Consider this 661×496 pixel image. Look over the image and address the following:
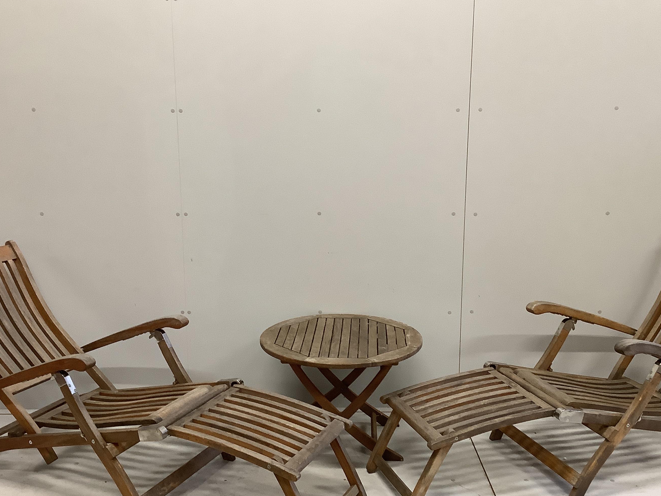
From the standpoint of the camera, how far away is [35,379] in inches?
110

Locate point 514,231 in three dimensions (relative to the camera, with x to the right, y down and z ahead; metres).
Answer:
(1.03, -0.09, 3.17)

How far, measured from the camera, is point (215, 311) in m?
3.24

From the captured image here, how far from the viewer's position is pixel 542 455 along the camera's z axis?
2609 millimetres

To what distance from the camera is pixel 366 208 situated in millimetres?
3152

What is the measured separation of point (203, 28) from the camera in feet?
9.96

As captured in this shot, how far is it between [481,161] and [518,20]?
75 centimetres

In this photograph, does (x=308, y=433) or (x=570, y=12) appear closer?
(x=308, y=433)

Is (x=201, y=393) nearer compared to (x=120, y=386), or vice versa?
(x=201, y=393)

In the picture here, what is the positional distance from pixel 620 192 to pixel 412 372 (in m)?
1.53

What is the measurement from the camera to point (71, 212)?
3.21m

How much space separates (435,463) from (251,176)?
69.4 inches

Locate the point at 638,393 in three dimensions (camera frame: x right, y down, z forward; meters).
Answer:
(1.38, 0.65, 2.51)

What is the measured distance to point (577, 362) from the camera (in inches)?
128

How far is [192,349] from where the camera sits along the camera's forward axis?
3.26 meters

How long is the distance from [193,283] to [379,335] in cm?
112

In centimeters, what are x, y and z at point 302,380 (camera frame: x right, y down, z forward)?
(-13, 63, 265)

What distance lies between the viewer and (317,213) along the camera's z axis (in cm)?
316

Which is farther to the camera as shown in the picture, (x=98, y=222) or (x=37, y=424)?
(x=98, y=222)

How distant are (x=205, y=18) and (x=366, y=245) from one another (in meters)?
1.48

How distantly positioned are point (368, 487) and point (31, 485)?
1.56 metres
